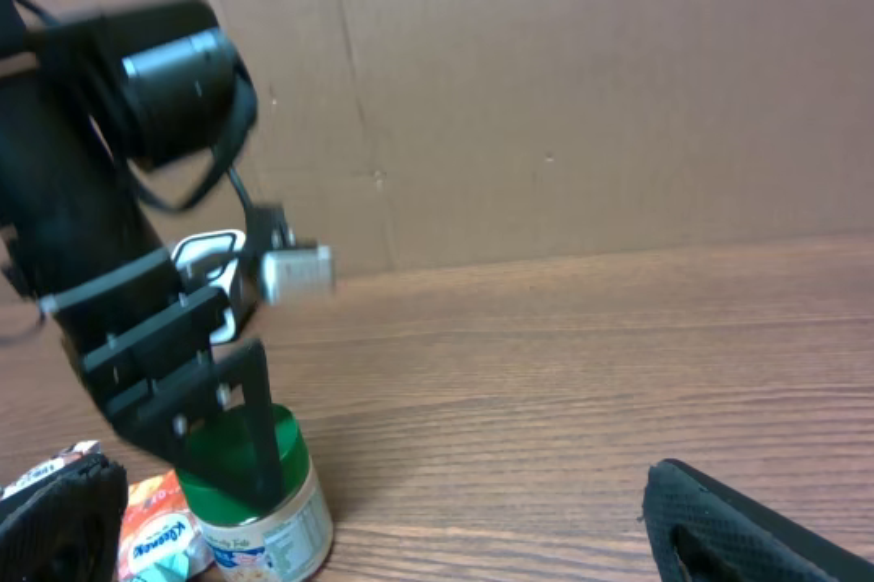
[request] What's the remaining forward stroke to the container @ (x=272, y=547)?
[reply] 0.115 metres from the fingertips.
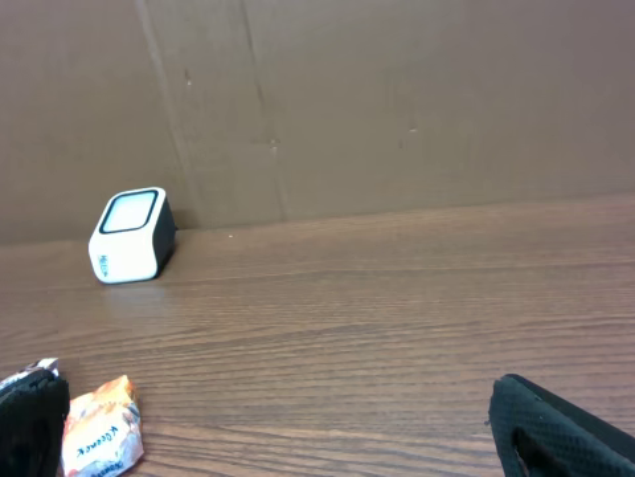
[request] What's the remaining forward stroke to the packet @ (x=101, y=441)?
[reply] 0.136 metres from the fingertips.
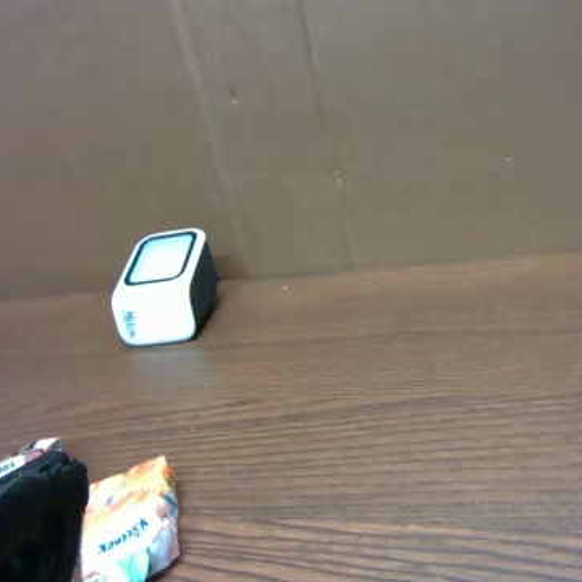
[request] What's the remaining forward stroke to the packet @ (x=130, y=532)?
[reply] 0.140 metres from the fingertips.
